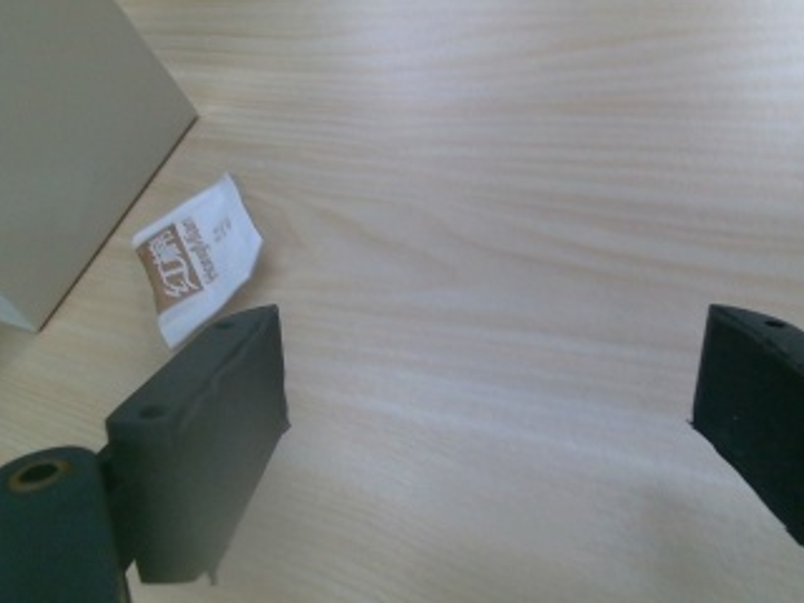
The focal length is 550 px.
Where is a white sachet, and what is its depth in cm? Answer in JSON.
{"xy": [199, 244], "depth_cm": 21.5}
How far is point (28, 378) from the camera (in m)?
0.207
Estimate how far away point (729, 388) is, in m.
0.090
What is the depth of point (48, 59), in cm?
20.2
